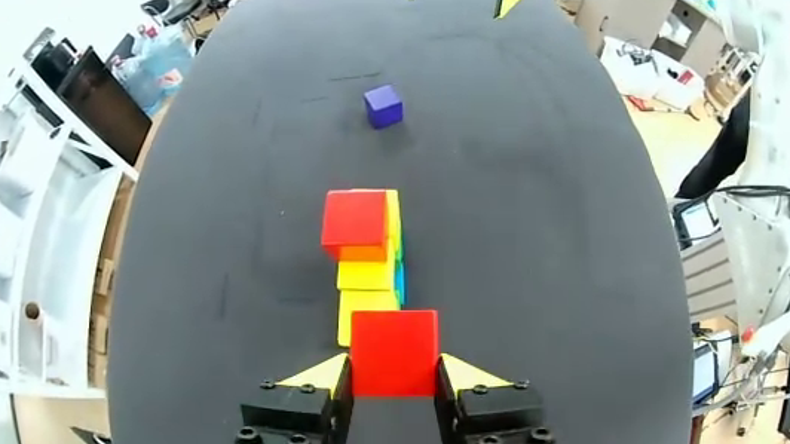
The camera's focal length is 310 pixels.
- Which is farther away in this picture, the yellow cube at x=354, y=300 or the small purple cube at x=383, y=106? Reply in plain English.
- It would be the small purple cube.
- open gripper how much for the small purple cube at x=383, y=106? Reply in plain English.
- About 3.8 cm.
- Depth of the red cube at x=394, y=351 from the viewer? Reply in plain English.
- Approximately 10.1 cm.
